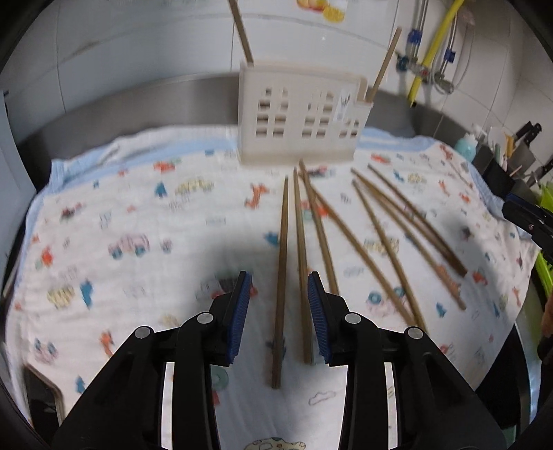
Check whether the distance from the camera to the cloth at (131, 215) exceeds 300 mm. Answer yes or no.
No.
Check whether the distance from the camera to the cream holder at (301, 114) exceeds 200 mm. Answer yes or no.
Yes.
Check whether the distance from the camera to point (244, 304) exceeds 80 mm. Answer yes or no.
Yes.
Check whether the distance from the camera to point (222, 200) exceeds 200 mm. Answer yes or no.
Yes.
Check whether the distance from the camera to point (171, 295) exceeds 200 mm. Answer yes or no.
No.
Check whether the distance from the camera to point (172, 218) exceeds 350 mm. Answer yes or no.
No.
